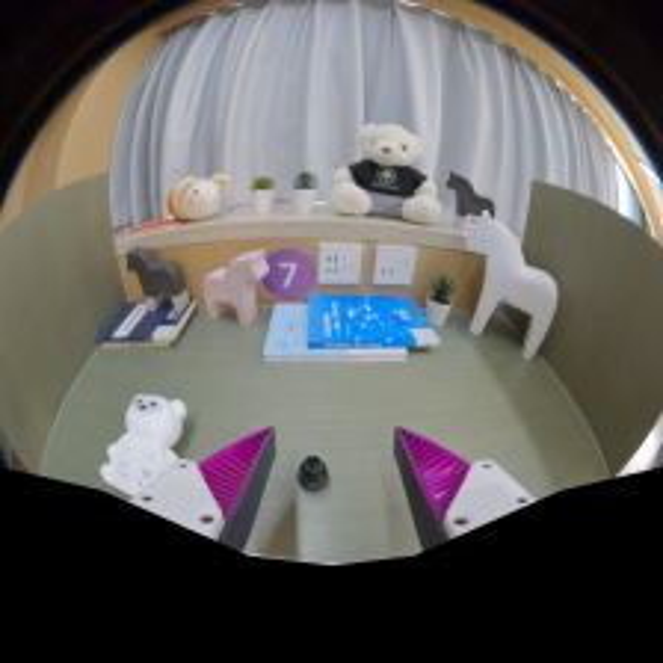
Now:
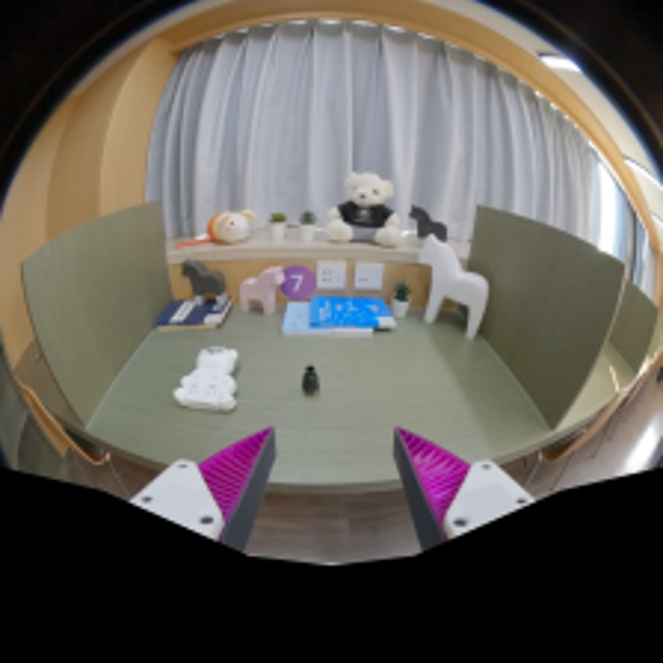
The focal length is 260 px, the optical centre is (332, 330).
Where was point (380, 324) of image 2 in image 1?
[416, 340]
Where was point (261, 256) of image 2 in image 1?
[235, 235]
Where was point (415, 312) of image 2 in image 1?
[458, 320]
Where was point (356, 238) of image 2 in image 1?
[376, 210]
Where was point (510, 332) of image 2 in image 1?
[582, 355]
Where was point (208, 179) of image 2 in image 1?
[179, 146]
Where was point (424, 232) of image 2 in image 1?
[465, 209]
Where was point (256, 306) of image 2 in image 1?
[228, 310]
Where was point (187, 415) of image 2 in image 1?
hidden
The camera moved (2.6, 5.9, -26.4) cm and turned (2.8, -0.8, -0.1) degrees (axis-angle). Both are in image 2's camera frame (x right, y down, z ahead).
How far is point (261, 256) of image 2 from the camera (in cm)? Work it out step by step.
Match in image 1: (235, 235)
Lens distortion: too large to triangulate
Estimated depth ≈ 75.9 cm
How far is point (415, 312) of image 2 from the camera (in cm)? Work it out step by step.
Match in image 1: (458, 320)
Lens distortion: too large to triangulate
Estimated depth ≈ 83.9 cm
